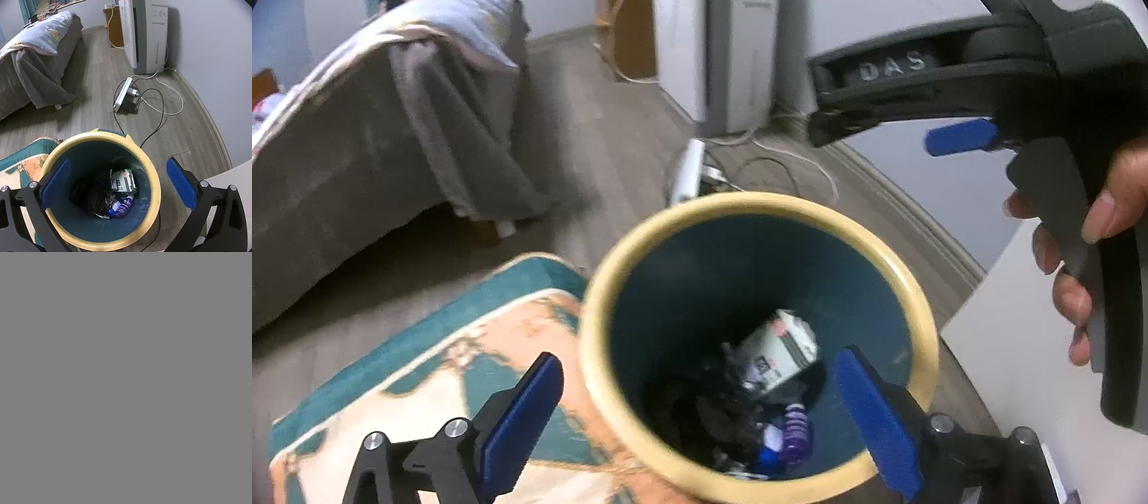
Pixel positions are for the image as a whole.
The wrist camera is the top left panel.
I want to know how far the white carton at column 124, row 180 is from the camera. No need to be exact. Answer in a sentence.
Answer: The camera is separated from the white carton at column 124, row 180 by 13 inches.
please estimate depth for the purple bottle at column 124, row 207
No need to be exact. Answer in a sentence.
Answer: Along the camera's viewing axis, the purple bottle at column 124, row 207 is 13 inches out.
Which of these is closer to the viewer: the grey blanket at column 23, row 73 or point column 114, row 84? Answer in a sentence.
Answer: Between the grey blanket at column 23, row 73 and point column 114, row 84, the one more in the foreground is the grey blanket at column 23, row 73.
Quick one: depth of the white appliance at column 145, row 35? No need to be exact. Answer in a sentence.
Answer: The white appliance at column 145, row 35 lies at roughly 22 inches from the camera.
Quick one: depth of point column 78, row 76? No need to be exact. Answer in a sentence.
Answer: Relative to the camera, point column 78, row 76 sits at a depth of 33 inches.
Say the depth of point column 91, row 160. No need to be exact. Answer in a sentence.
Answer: Relative to the camera, point column 91, row 160 sits at a depth of 12 inches.
